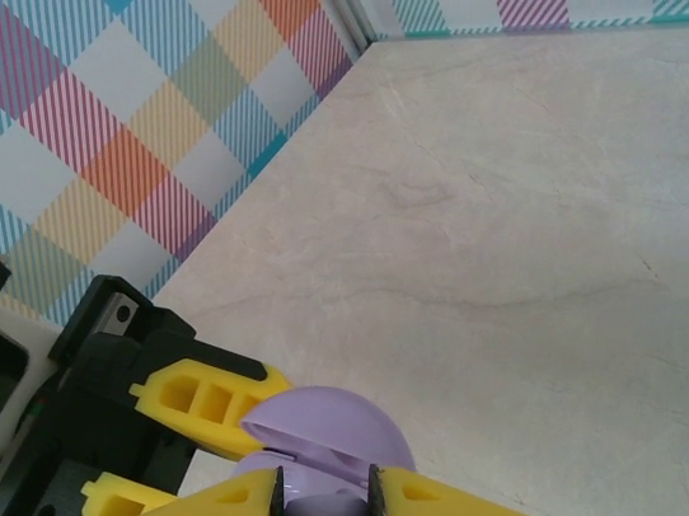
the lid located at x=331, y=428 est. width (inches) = 0.8
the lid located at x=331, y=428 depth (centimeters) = 11.7
